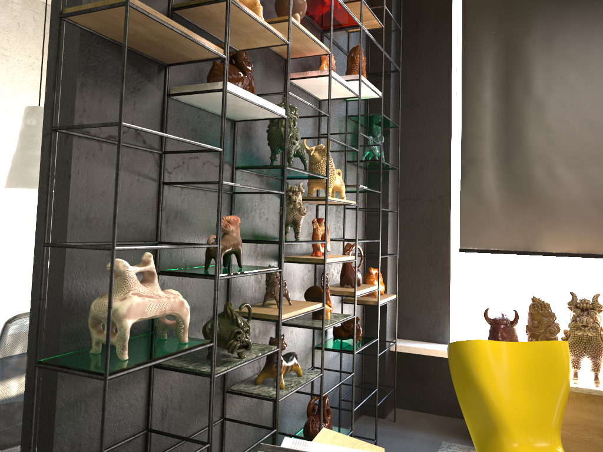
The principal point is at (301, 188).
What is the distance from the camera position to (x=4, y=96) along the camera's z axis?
1457 millimetres

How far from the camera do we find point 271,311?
237 cm

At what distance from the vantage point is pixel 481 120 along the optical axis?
13.8 feet

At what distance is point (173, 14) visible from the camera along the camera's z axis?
2.03m

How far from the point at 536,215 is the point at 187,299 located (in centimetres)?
292

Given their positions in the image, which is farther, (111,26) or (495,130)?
(495,130)

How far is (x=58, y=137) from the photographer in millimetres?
1619

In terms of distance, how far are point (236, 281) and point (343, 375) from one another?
5.51 ft

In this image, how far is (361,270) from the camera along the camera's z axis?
4110mm

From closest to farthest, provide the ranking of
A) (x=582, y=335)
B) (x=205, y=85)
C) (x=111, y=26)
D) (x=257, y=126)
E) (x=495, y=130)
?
(x=111, y=26) < (x=205, y=85) < (x=257, y=126) < (x=582, y=335) < (x=495, y=130)

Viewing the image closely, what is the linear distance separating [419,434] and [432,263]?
128cm

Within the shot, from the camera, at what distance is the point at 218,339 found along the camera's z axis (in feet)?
6.29

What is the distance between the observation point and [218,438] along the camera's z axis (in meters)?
2.29

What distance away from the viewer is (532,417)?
2.68 metres

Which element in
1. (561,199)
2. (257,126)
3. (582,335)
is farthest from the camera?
(561,199)

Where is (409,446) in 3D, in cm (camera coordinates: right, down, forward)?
(73, 175, 353)

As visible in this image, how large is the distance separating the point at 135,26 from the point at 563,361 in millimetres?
2640

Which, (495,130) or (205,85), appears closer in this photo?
(205,85)

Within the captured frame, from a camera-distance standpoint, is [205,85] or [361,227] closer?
[205,85]

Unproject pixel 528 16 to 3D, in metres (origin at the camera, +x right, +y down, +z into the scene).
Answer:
(1.78, -1.35, 4.09)

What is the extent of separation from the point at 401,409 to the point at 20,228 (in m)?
3.63

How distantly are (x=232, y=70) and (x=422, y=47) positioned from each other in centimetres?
283

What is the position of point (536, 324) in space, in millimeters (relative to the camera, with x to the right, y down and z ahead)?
(1493, 866, 3306)
